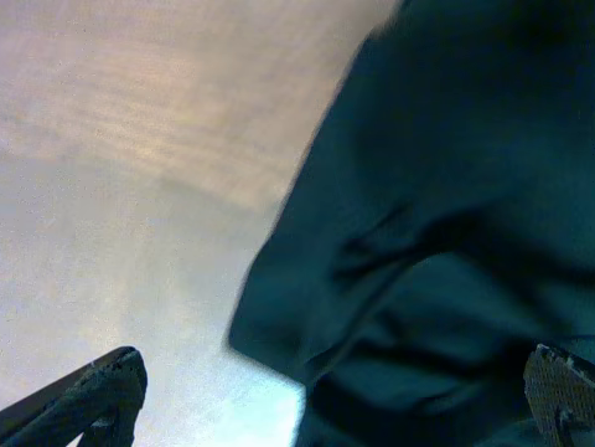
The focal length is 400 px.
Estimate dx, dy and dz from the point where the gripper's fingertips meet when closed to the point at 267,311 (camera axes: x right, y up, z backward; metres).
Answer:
(-0.027, -0.020, -0.157)

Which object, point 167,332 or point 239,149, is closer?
point 239,149

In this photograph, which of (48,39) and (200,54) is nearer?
(200,54)

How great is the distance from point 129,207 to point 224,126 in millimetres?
88

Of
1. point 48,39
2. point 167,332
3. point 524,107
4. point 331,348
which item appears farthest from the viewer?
point 48,39

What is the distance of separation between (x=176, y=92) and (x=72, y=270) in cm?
14.6

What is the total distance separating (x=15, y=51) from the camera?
309 millimetres

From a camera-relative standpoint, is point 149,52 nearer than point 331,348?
No

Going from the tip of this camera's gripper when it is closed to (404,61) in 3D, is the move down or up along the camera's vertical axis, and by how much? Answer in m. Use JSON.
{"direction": "up", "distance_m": 0.121}

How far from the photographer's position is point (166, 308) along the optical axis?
10.90 inches

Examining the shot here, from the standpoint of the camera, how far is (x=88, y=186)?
0.962ft

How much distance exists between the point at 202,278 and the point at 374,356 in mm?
120

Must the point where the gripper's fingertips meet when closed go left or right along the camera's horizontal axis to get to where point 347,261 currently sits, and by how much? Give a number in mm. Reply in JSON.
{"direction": "right", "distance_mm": 21}

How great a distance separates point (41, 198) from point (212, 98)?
0.150 metres

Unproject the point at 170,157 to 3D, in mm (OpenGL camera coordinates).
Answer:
(-82, 43, -272)

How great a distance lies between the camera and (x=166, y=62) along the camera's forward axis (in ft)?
0.889

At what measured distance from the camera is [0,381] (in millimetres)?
324

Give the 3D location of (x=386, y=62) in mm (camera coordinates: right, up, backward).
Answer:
(49, 88, -216)

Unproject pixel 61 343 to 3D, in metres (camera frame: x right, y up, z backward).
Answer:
(-0.169, -0.086, -0.305)

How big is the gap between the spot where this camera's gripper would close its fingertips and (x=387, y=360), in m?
0.141

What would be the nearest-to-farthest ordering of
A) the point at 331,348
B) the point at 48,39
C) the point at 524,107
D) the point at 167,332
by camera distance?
the point at 524,107 → the point at 331,348 → the point at 167,332 → the point at 48,39

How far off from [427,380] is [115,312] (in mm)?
211

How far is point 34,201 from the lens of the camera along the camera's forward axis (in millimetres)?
308

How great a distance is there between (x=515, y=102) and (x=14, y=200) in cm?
34.1

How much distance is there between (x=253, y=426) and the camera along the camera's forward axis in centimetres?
26.0

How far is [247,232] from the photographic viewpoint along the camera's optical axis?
25.7 centimetres

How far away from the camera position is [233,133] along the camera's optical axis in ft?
0.845
